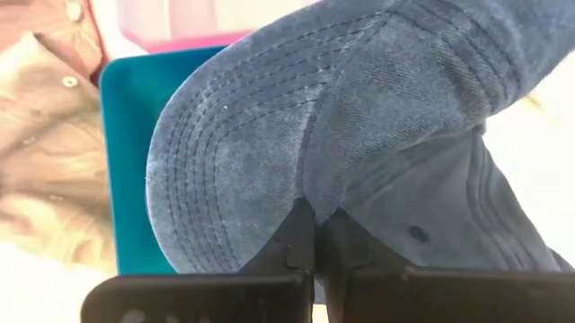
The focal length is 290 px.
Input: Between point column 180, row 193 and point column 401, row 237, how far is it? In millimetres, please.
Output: about 97 millimetres
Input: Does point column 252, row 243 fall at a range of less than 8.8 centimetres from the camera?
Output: no
